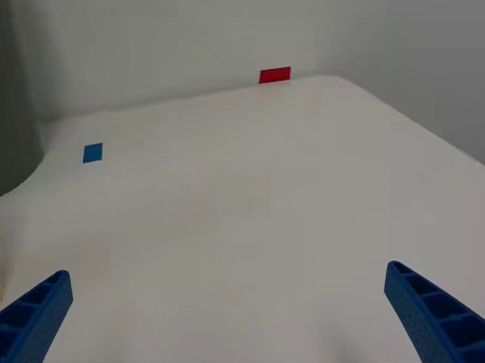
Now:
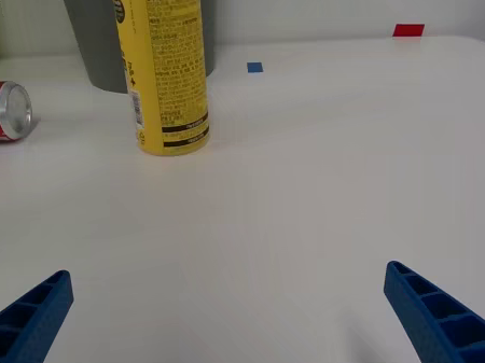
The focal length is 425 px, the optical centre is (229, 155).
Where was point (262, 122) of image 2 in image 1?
[81, 256]
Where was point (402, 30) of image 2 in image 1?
[268, 76]
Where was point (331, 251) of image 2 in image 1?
out of view
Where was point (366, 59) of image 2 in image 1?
[227, 123]
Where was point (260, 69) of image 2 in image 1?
[99, 155]
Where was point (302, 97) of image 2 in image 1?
[141, 199]
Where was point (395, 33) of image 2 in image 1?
[260, 80]
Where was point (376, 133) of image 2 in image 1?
[225, 254]
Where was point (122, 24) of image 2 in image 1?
out of view
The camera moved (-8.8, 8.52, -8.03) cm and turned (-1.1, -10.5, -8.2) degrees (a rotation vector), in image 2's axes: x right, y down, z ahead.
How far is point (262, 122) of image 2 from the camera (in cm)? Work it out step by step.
Match in image 1: (81, 256)
Lens distortion: small
Corrected for the turn = (81, 256) rotated by (1.1, 10.5, 8.2) degrees = (153, 227)
Shift in x = 153 - 262 = -109 px
Pixels from centre = 153 - 229 = -76 px
Depth = (focal length * move right - pixels from centre * move ahead) / shift = (425 * (-8.8) - (-76) * (-8.03)) / (-109) = (-3740 - 610.28) / (-109) = -4350.28 / (-109) = 39.9 cm
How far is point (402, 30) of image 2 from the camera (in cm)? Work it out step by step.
Match in image 1: (268, 76)
Lens distortion: small
Corrected for the turn = (268, 76) rotated by (1.1, 10.5, 8.2) degrees = (361, 77)
Shift in y = 77 - 30 = 47 px
Pixels from centre = 77 - 155 = -78 px
Depth = (focal length * move down - pixels from centre * move ahead) / shift = (425 * 8.52 - (-78) * (-8.03)) / 47 = (3621 - 626.34) / 47 = 2994.66 / 47 = 63.7 cm
